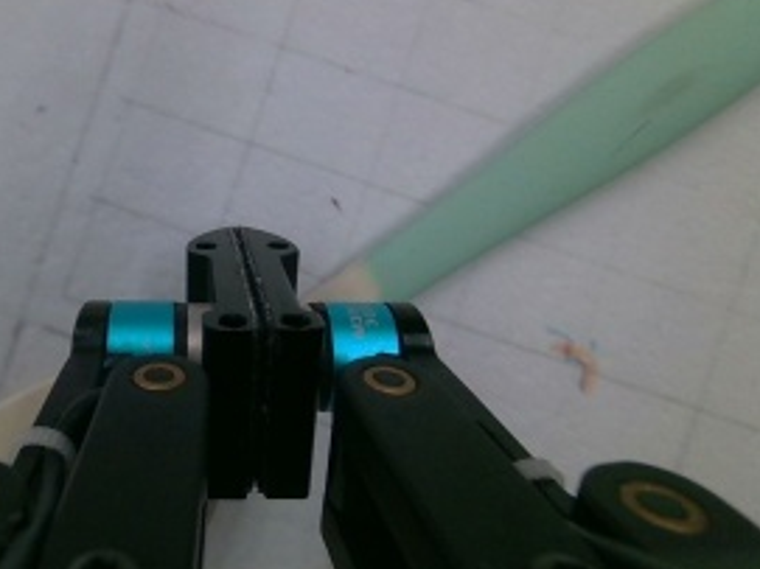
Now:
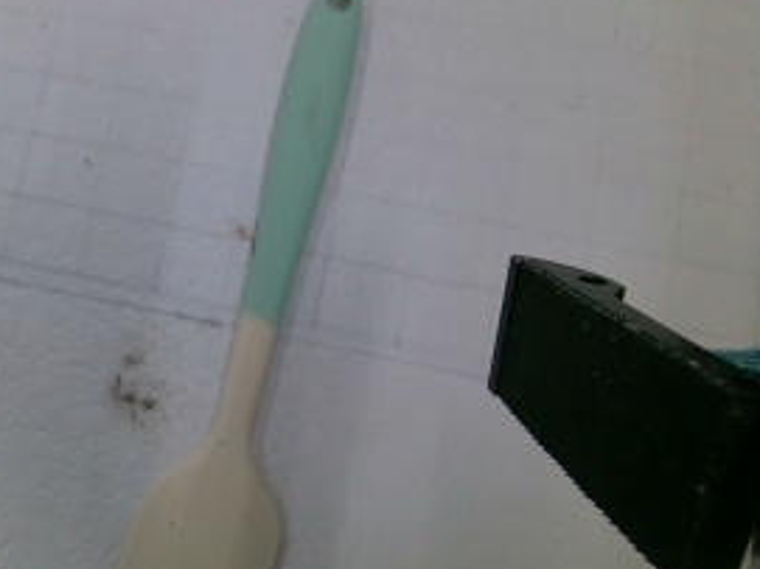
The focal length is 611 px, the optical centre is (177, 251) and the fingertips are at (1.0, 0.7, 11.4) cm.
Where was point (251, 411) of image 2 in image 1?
out of view
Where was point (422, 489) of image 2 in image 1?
out of view
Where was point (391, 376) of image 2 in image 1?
out of view
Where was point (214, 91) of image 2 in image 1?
[554, 115]
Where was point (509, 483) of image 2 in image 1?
out of view
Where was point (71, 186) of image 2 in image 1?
[305, 239]
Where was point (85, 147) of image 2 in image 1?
[334, 177]
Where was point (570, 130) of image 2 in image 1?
out of view
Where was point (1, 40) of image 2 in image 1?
out of view
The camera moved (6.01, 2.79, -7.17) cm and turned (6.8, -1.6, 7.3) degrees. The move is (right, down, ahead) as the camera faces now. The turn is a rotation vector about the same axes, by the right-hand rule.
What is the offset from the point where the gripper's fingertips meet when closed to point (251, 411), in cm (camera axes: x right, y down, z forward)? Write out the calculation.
In image 1: out of view, so can't triangulate
Estimated depth ≈ 17.5 cm
Right of the camera = (x - centre x) · depth / focal length = (251 - 177) · 17.5 / 611 = 2.1 cm
Down from the camera = (y - centre y) · depth / focal length = (411 - 251) · 17.5 / 611 = 4.6 cm
Offset = (right, down, depth) - fingertips = (2.1, 4.6, 17.5) - (1.0, 0.7, 11.4) = (1.1, 3.9, 6.1) cm
Is that point where the fingertips would close? no
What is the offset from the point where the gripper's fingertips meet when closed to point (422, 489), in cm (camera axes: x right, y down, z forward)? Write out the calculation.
In image 1: out of view, so can't triangulate
Estimated depth ≈ 16.9 cm
Right of the camera = (x - centre x) · depth / focal length = (422 - 177) · 16.9 / 611 = 6.8 cm
Down from the camera = (y - centre y) · depth / focal length = (489 - 251) · 16.9 / 611 = 6.6 cm
Offset = (right, down, depth) - fingertips = (6.8, 6.6, 16.9) - (1.0, 0.7, 11.4) = (5.8, 5.9, 5.5) cm
Is that point where the fingertips would close? no
